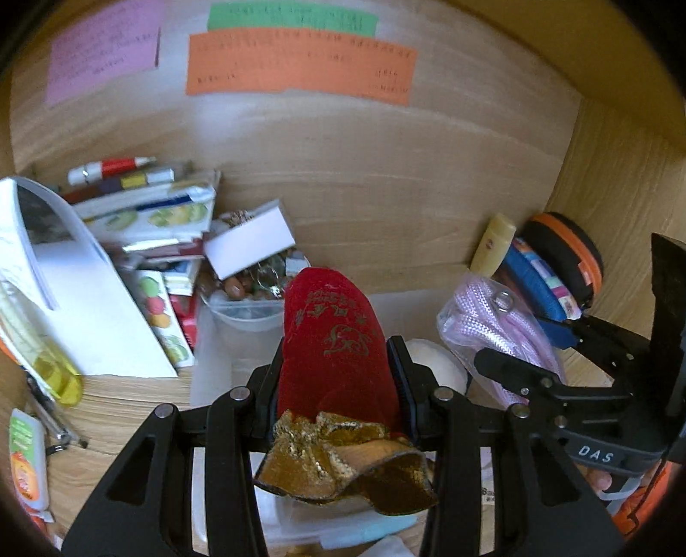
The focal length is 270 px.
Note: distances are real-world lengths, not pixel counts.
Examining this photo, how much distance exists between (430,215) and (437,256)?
7.5 centimetres

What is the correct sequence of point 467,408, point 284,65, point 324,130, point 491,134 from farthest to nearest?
point 491,134, point 324,130, point 284,65, point 467,408

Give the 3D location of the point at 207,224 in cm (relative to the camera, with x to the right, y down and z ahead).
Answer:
(-8.6, -3.4, 15.1)

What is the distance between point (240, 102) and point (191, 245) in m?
0.132

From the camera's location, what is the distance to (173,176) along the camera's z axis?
0.163m

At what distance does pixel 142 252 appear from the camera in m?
0.134

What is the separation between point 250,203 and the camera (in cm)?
24.7

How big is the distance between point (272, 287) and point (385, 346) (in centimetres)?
13.9

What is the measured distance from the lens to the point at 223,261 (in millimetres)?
198

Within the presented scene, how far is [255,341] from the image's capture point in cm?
23.2

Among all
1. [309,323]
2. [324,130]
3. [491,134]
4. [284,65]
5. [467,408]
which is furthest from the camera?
[491,134]

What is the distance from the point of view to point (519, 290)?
1.038 ft

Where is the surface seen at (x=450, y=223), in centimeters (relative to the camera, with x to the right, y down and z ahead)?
(14.7, -7.5, 33.4)

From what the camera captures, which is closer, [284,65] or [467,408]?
[467,408]

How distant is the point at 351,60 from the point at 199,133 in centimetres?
15.0

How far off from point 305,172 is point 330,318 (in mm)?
194

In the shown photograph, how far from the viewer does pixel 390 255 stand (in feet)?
1.121

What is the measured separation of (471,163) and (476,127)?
0.047 meters

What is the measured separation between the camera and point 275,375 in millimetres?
84

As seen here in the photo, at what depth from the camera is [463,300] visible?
0.511ft

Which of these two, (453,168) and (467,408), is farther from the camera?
(453,168)

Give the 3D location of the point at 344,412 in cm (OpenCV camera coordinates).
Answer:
(0.0, 3.6, 6.5)
